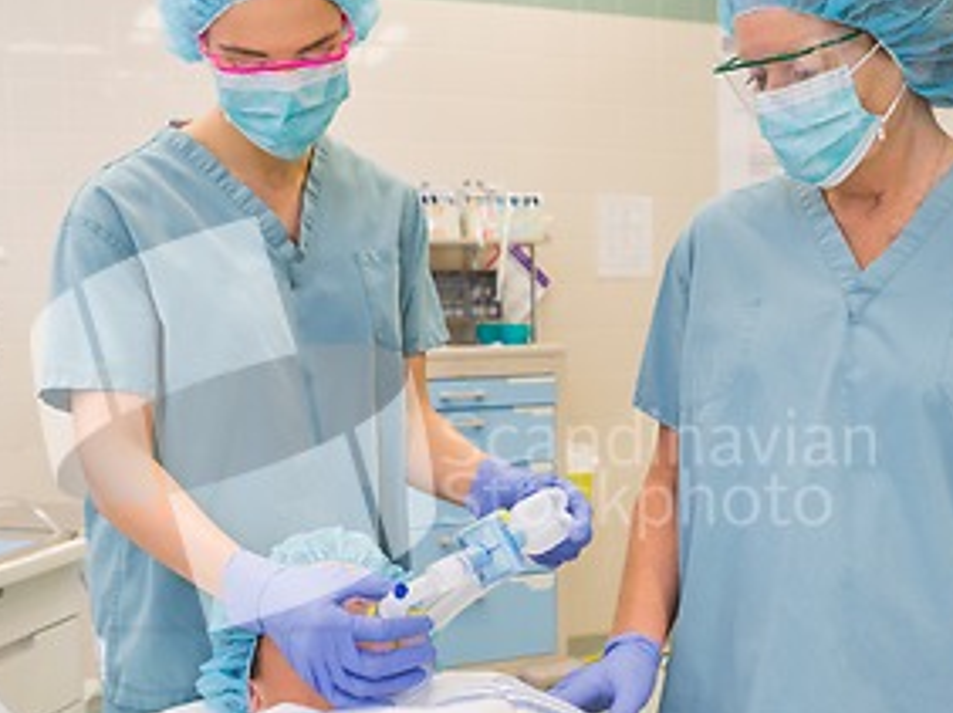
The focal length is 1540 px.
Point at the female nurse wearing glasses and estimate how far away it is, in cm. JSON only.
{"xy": [893, 427], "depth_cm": 133.7}
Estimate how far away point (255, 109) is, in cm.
147.0
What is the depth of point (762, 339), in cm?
142.1
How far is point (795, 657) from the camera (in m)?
1.36
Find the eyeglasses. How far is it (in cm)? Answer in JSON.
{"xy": [282, 65], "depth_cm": 145.4}
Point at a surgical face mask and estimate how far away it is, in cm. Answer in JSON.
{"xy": [822, 126], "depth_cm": 139.9}
